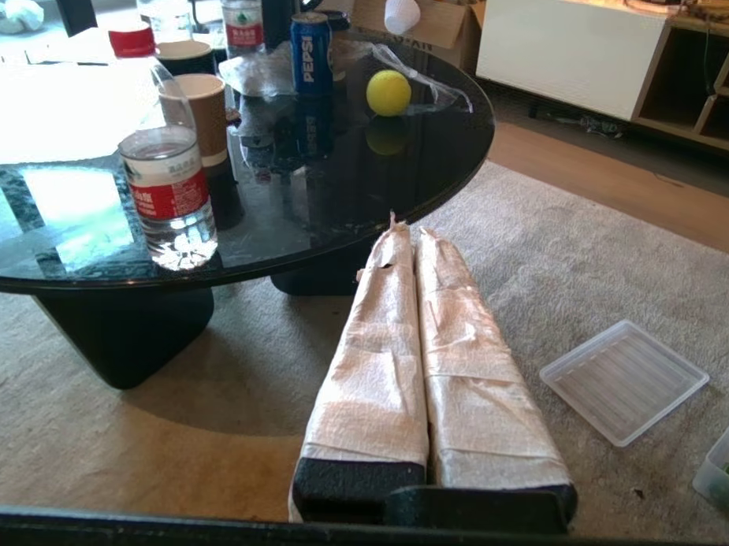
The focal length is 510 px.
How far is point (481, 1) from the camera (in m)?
1.987
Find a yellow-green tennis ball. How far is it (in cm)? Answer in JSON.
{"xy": [388, 90], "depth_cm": 74.5}
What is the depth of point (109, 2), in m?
3.079
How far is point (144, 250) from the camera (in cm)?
51.0
